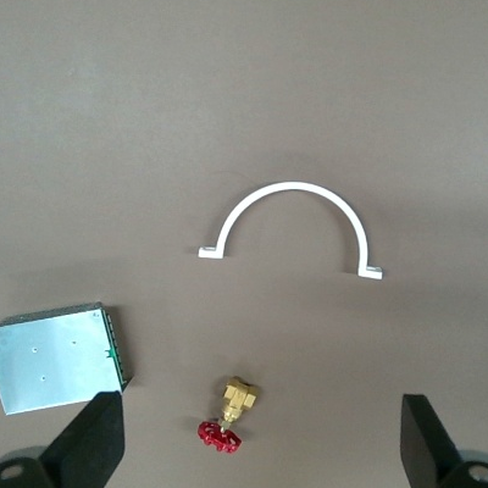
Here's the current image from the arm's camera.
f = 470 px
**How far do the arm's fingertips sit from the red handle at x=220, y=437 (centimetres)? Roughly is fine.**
40 cm

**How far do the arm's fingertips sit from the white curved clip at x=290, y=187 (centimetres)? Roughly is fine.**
35 cm

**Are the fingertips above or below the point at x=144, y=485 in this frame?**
above

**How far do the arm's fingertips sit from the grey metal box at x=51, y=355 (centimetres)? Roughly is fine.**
42 cm

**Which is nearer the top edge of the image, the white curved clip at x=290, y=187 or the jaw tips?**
the white curved clip at x=290, y=187

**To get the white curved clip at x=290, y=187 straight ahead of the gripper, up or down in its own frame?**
up

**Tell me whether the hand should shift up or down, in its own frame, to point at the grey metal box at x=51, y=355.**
down

